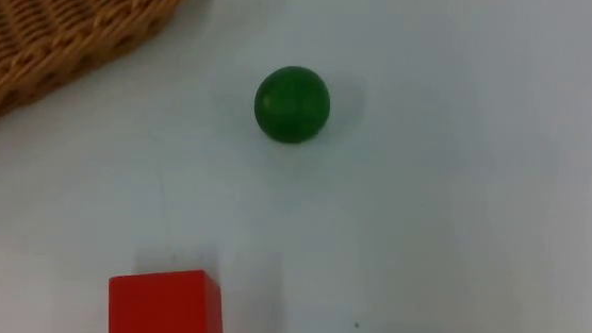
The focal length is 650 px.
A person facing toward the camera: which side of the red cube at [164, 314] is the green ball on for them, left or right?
Left.

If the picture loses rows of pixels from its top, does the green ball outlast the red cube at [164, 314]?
No.

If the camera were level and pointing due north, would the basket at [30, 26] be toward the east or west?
West.

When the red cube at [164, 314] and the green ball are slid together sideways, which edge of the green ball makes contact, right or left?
Left.

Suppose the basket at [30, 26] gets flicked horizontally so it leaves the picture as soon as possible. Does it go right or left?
Left.

